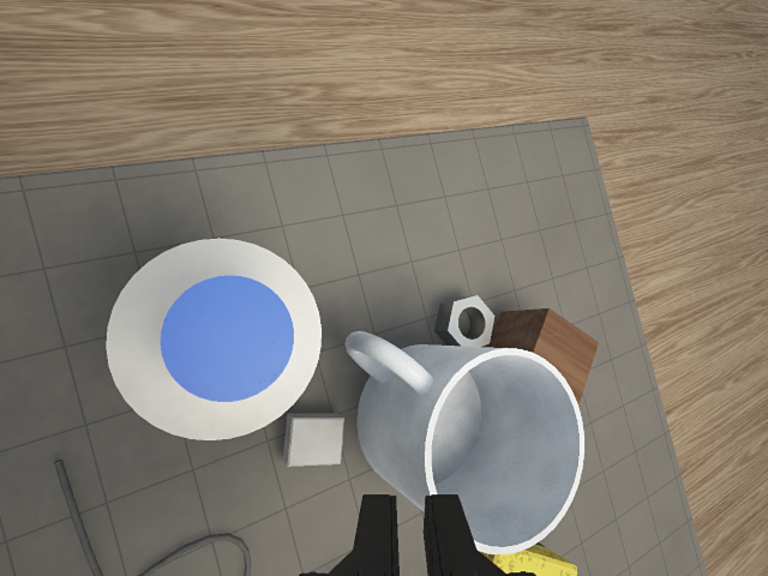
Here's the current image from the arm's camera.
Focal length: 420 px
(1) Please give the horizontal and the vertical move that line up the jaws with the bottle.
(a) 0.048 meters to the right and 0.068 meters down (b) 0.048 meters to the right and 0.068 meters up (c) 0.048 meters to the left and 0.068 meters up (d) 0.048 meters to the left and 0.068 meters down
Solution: (c)
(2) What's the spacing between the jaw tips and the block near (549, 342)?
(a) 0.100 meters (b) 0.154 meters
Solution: (b)
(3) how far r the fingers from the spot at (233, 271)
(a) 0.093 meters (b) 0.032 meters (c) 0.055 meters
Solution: (a)
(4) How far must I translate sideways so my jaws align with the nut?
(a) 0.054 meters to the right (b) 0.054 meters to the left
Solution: (a)
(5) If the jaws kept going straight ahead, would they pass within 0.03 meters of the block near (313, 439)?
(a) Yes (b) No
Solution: (b)
